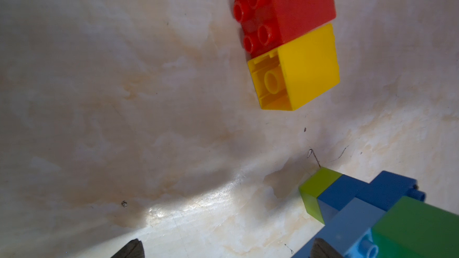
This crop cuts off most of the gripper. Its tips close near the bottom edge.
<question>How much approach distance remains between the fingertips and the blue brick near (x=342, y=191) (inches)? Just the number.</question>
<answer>1.7</answer>
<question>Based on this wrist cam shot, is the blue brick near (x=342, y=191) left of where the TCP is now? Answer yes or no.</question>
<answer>No</answer>
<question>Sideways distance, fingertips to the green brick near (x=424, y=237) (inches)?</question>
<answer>4.0 to the right</answer>
